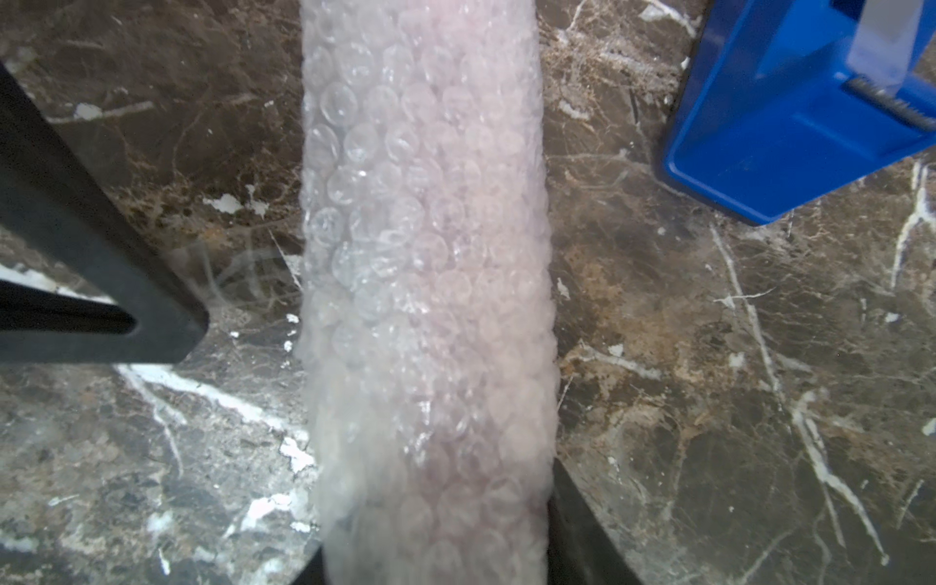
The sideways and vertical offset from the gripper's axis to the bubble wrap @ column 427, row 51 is 11 millimeters to the left and 101 millimeters up.
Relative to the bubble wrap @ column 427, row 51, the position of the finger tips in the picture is lower.
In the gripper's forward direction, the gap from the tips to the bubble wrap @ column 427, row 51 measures 34 millimeters.
